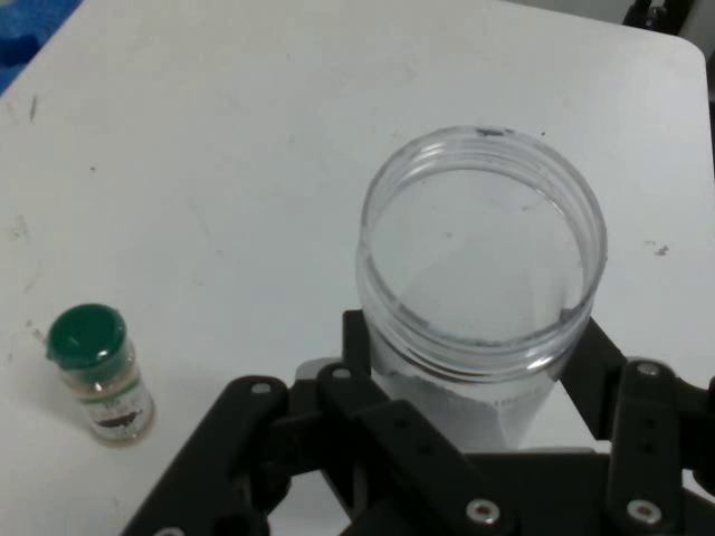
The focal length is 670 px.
- What distance is the green cap seen at (101, 374) from the camera at (m)?
- 0.339m
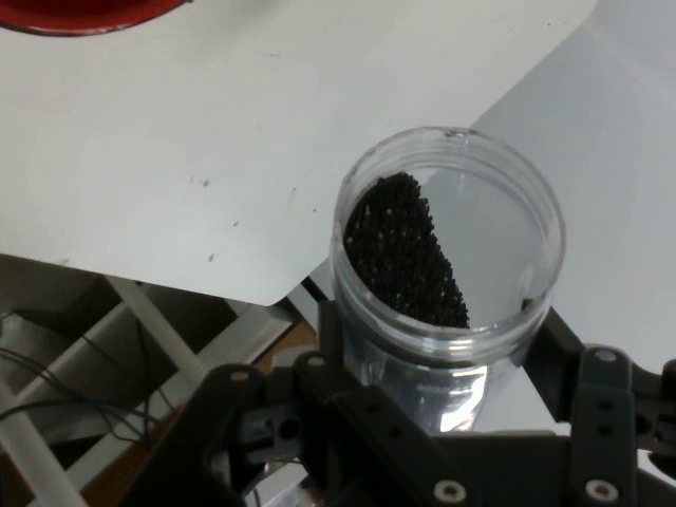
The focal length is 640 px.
- What distance is point (612, 167) from the camera at (m)?
- 1.031m
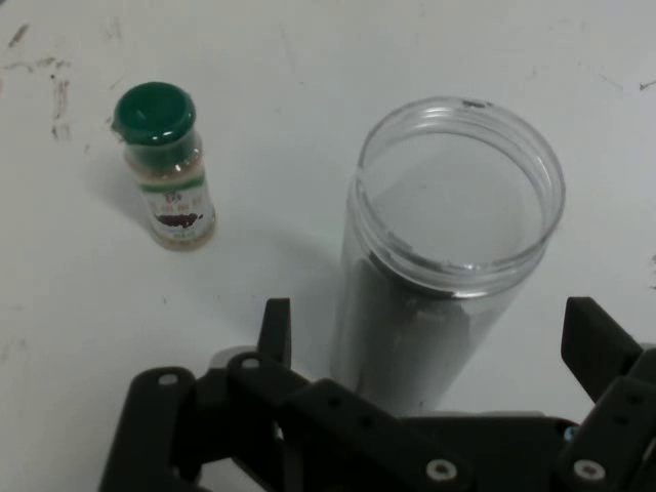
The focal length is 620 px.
- What distance is point (371, 353) from the camera at (m)?
- 0.239m
